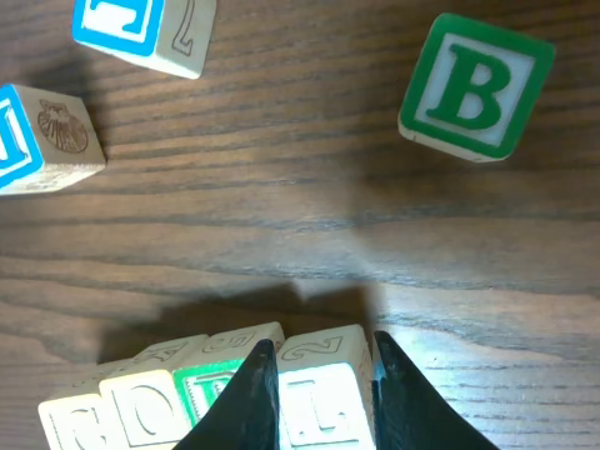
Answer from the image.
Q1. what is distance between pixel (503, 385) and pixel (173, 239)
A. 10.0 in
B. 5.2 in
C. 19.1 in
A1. B. 5.2 in

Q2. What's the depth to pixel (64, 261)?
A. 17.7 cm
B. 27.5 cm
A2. A. 17.7 cm

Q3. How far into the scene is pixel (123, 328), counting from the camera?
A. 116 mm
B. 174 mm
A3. B. 174 mm

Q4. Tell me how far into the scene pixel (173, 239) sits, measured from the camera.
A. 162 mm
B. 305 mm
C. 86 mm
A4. A. 162 mm

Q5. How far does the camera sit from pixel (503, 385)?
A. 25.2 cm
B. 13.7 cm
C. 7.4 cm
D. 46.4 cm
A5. B. 13.7 cm

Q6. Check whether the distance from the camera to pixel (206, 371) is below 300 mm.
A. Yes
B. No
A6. A. Yes

